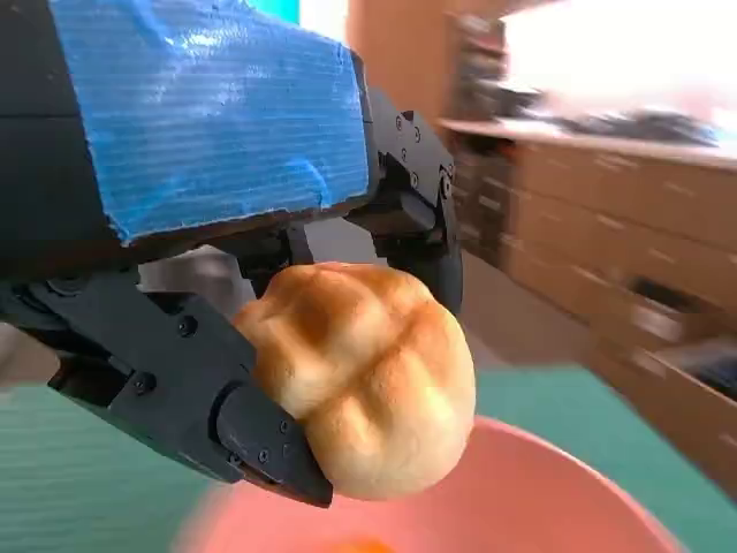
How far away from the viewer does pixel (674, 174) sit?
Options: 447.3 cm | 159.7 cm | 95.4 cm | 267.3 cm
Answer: 159.7 cm
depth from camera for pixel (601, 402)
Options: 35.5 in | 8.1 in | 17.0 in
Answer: 17.0 in
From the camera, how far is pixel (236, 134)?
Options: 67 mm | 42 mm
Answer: 67 mm
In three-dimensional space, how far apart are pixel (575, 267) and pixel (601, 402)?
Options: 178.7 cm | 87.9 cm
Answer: 178.7 cm
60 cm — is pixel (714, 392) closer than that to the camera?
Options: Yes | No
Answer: No
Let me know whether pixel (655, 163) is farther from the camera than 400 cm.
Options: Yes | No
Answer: No
